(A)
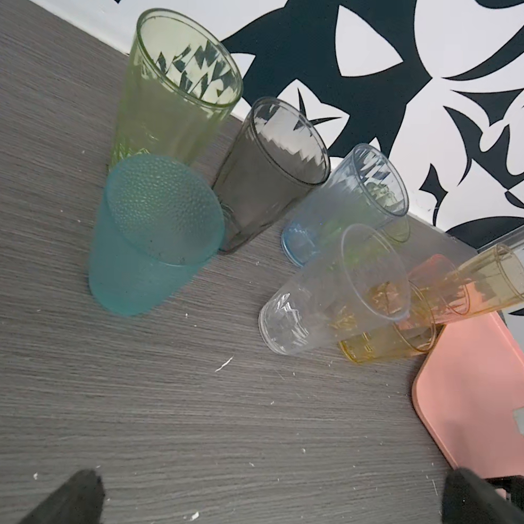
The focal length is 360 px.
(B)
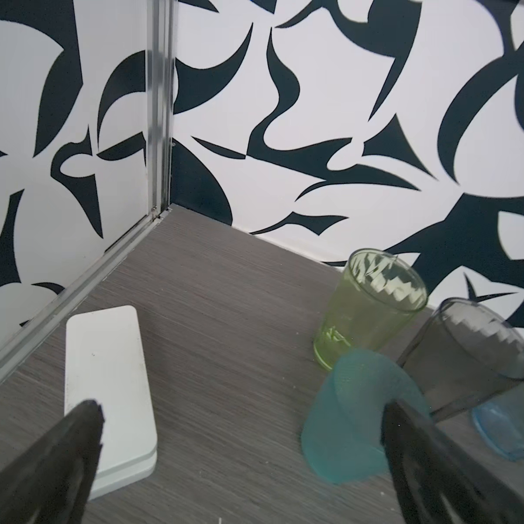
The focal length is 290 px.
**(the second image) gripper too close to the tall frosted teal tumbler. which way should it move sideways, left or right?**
Left.

